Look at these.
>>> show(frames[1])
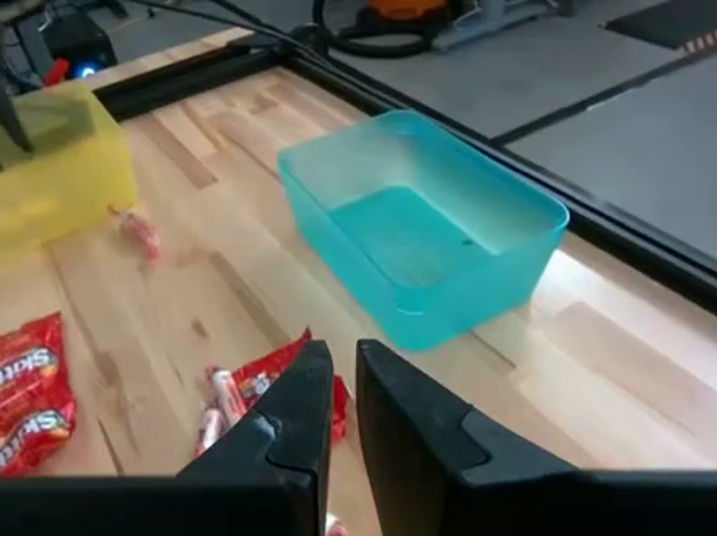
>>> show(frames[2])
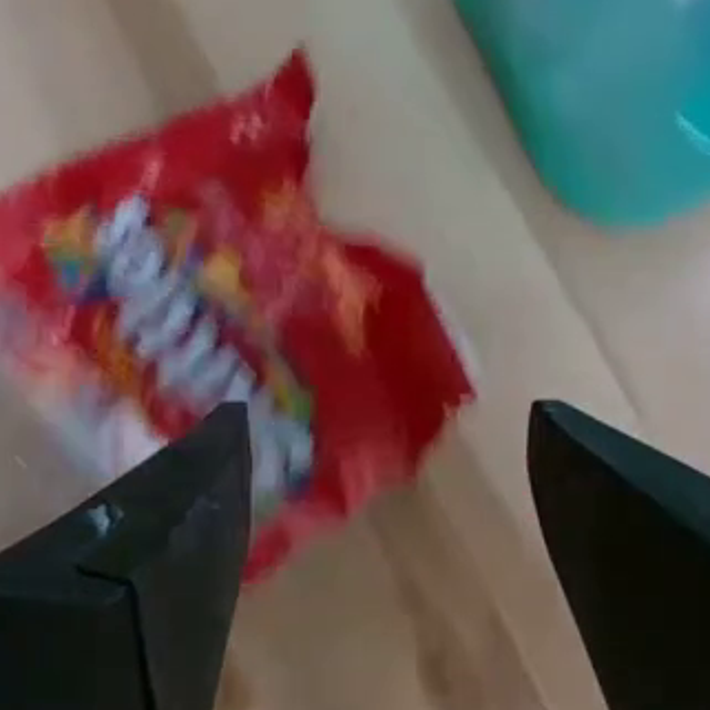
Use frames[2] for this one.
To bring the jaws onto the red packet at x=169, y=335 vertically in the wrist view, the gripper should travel 0.4 inches up.
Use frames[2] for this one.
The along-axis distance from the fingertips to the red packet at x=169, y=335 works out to 0.7 inches.
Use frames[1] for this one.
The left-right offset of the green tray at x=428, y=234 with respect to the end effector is 3.4 inches to the right.
